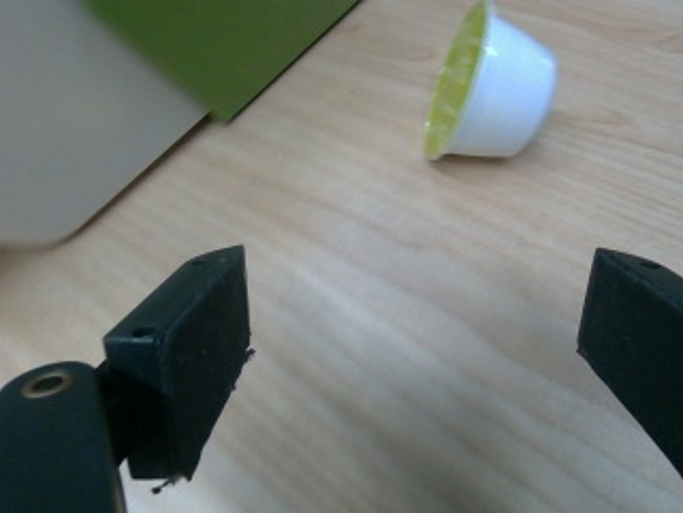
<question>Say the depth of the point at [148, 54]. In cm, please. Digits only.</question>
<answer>15.5</answer>
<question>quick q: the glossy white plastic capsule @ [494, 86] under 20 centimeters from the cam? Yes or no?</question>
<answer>yes</answer>
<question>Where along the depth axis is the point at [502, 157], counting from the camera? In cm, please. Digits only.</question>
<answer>17.2</answer>
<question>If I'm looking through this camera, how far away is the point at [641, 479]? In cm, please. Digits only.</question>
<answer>11.2</answer>
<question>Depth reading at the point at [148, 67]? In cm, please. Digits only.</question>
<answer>15.9</answer>
